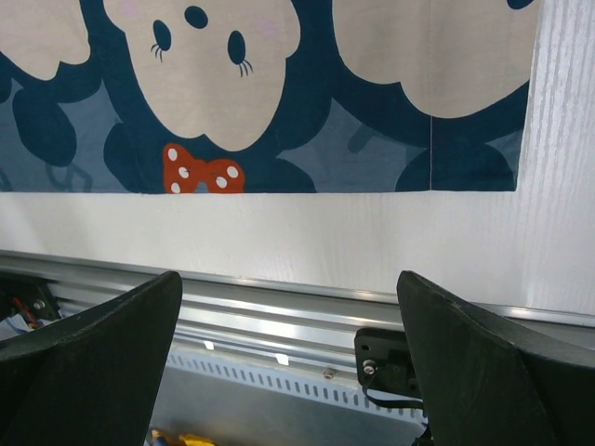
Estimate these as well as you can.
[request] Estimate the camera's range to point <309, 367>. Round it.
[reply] 0.37 m
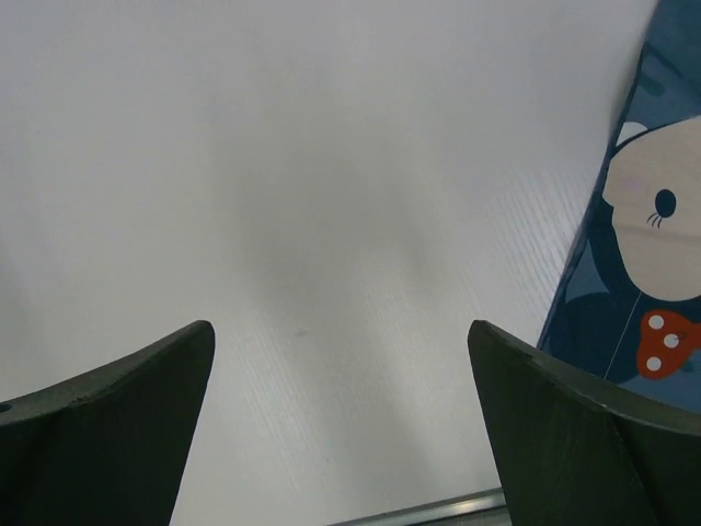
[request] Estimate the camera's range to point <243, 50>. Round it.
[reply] 0.36 m
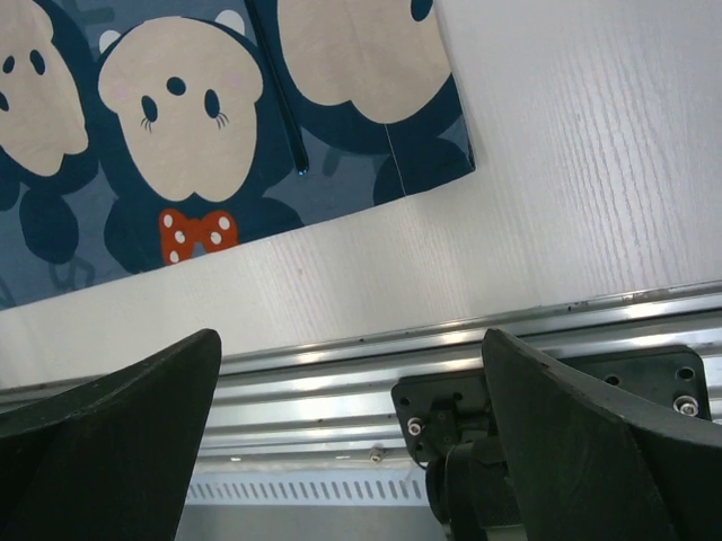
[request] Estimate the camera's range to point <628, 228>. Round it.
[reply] 0.26 m
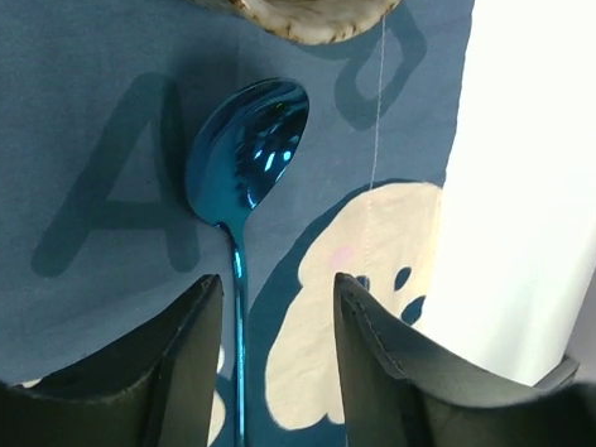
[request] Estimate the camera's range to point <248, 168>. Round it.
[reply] 0.14 m
